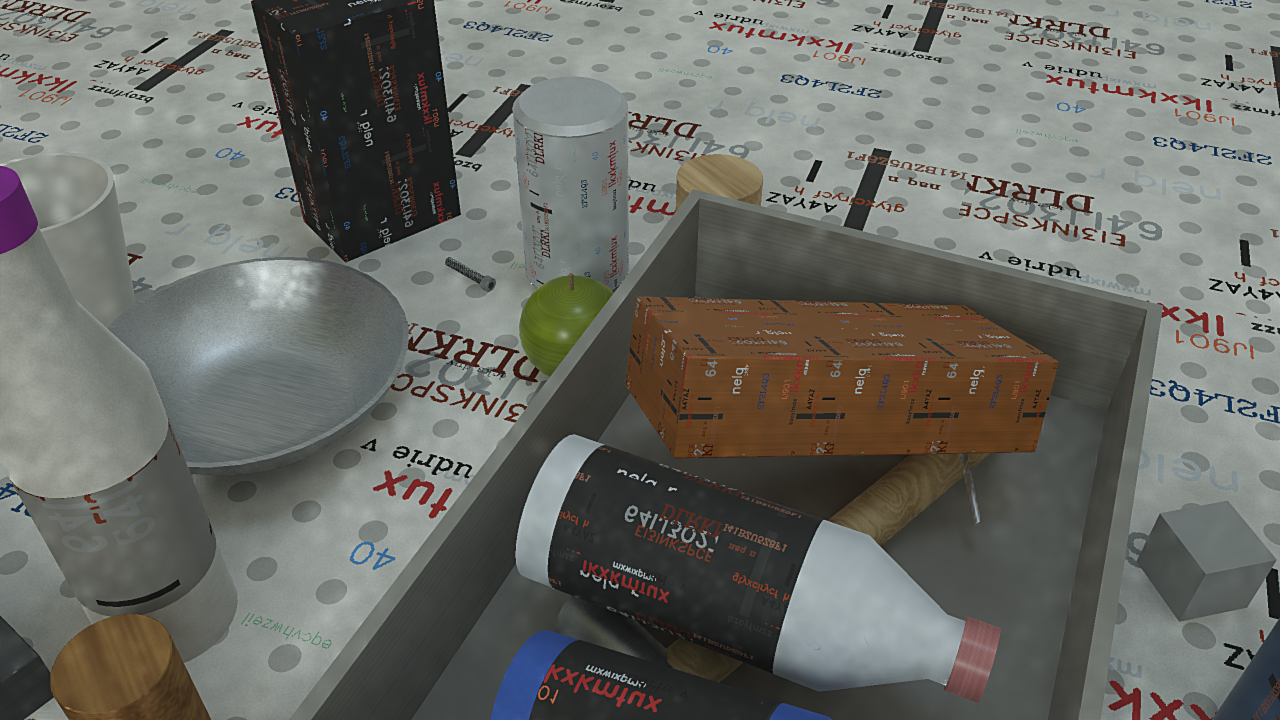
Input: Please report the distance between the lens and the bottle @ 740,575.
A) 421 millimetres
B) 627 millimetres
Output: A)
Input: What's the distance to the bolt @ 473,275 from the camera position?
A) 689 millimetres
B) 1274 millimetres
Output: A)
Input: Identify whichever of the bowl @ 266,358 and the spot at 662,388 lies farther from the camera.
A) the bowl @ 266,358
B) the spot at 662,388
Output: A)
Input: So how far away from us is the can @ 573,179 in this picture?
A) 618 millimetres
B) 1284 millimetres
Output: A)
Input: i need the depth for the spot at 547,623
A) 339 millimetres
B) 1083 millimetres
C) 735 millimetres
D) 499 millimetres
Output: D)
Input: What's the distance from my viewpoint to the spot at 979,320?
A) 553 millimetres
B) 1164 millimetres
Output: A)
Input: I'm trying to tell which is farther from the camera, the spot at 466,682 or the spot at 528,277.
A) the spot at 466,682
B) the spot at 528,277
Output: B)
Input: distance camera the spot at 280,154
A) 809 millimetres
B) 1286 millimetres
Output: A)
